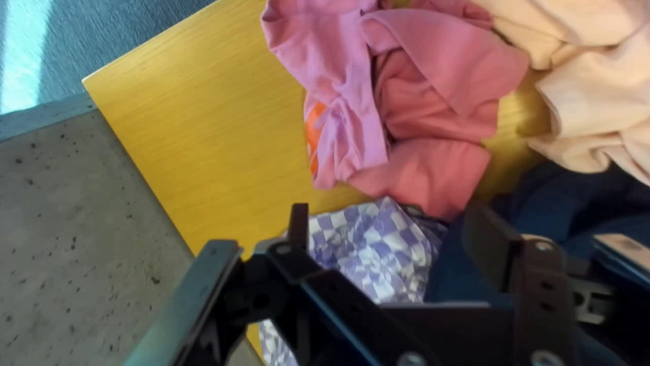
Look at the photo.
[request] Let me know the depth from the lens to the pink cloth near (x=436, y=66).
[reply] about 0.27m
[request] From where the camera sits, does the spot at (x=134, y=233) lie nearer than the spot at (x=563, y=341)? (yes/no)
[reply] no
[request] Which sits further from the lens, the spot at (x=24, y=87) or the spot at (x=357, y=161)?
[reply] the spot at (x=24, y=87)
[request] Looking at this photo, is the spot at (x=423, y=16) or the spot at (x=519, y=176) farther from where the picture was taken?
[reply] the spot at (x=519, y=176)
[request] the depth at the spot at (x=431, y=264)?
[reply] about 0.31m
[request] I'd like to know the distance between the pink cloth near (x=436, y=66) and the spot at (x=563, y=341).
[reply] about 0.23m
